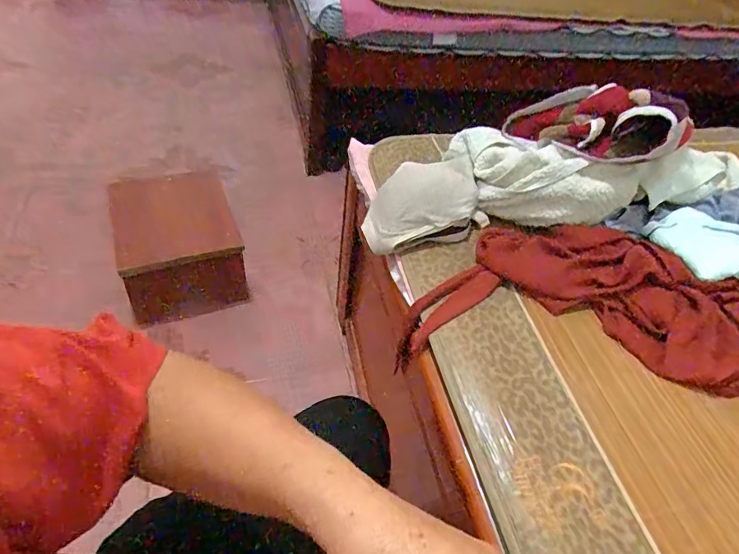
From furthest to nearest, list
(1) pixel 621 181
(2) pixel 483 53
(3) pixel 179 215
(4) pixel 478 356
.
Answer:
(2) pixel 483 53 → (3) pixel 179 215 → (1) pixel 621 181 → (4) pixel 478 356

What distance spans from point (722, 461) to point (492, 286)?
0.997ft

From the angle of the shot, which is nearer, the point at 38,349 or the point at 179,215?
the point at 38,349

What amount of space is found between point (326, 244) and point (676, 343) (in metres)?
1.003

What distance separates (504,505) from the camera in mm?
456

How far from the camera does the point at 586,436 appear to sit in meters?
0.497

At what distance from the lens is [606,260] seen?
2.032ft

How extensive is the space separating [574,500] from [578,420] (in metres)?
0.089

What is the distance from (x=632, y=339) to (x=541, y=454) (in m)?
0.200

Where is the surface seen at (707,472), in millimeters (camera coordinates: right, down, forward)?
(350, 203, 484)

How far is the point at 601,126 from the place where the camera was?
63.2 cm

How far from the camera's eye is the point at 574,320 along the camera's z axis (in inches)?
23.25

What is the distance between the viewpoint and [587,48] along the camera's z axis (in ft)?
5.106

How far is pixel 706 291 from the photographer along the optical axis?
23.12 inches

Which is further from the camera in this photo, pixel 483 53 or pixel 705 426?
pixel 483 53

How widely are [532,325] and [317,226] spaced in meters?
0.933

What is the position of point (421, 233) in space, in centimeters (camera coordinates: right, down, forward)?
(7.4, -6.2, 66.0)

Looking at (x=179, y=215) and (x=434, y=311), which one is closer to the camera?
(x=434, y=311)

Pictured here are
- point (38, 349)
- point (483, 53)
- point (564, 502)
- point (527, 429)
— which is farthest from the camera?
point (483, 53)

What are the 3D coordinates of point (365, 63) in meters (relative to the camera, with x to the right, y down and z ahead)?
(-0.011, -0.655, 1.432)

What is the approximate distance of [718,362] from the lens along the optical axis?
540 millimetres

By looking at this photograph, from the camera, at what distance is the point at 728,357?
1.778ft

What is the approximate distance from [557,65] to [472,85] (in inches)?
11.40
